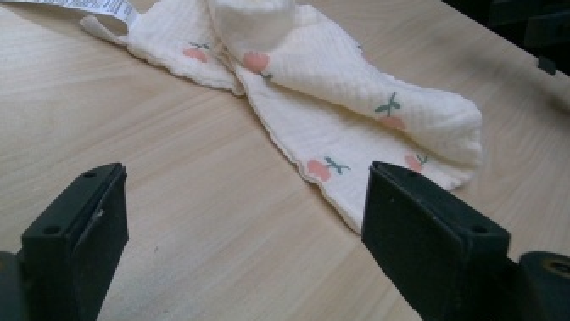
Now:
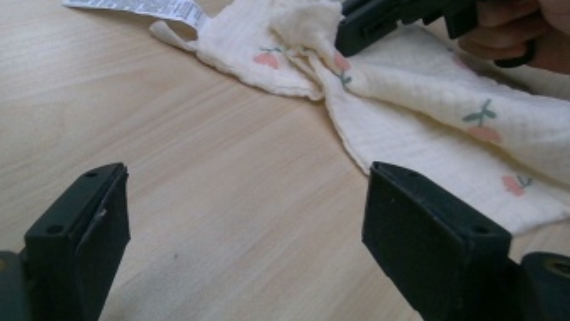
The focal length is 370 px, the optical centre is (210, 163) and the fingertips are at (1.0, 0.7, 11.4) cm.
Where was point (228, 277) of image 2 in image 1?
[204, 271]
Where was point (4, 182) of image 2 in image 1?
out of view
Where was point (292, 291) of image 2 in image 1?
[263, 285]
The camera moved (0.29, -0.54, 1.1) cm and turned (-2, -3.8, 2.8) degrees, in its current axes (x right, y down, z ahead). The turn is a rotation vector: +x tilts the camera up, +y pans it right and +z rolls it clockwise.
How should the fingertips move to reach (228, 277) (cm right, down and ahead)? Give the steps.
Match in image 1: (204, 271)
Lens distortion: small
Without the rotation = (204, 271) rotated by (2, 3.8, -2.8) degrees = (233, 257)
Parallax in y = 257 - 277 = -20 px
Pixels from centre = 257 - 163 = 94 px
Depth = (focal length * move down - pixels from centre * move ahead) / parallax = (370 * (-0.54) - 94 * 1.1) / (-20) = (-199.8 - 103.4) / (-20) = -303.2 / (-20) = 15.2 cm
Right of the camera = (x - centre x) * depth / focal length = (228 - 210) * 15.2 / 370 = 0.7 cm
Down from the camera = (y - centre y) * depth / focal length = (277 - 163) * 15.2 / 370 = 4.7 cm
From the fingertips = (right, down, depth) - fingertips = (0.7, 4.7, 15.2) - (1.0, 0.7, 11.4) = (-0.3, 4.0, 3.8) cm
If I closed now, would that point be between the fingertips? no
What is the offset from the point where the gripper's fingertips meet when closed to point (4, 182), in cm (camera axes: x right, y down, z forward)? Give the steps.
Match in image 1: out of view, so can't triangulate
Depth ~ 14.8 cm
Right of the camera = (x - centre x) * depth / focal length = (4 - 210) * 14.8 / 370 = -8.2 cm
Down from the camera = (y - centre y) * depth / focal length = (182 - 163) * 14.8 / 370 = 0.8 cm
From the fingertips = (right, down, depth) - fingertips = (-8.2, 0.8, 14.8) - (1.0, 0.7, 11.4) = (-9.2, 0.1, 3.4) cm
If I closed now, would that point be between the fingertips? no
